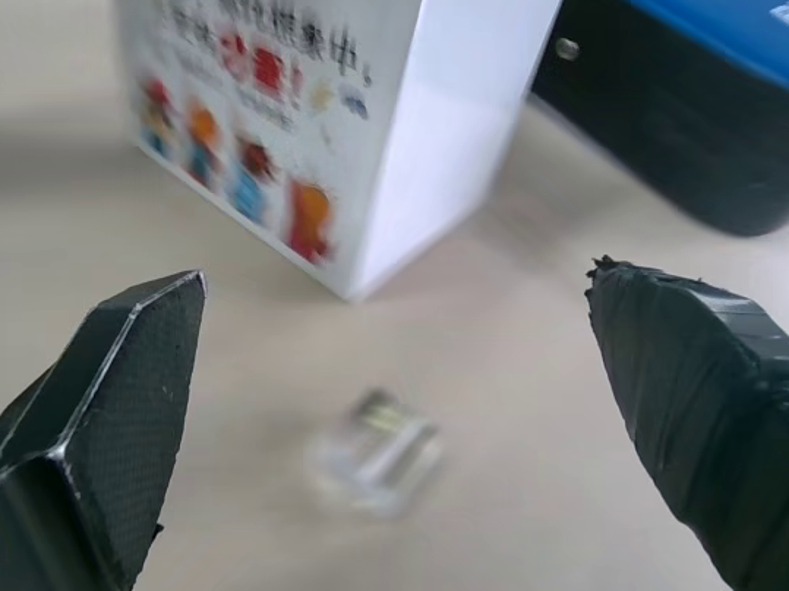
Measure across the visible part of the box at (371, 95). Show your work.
True size ≈ 19.2 cm
Edge pixels: (131, 95), (523, 95)
Apparent size = 523 - 131 = 392 px
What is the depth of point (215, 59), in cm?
23.8
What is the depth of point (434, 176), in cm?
24.3
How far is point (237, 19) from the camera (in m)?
0.221
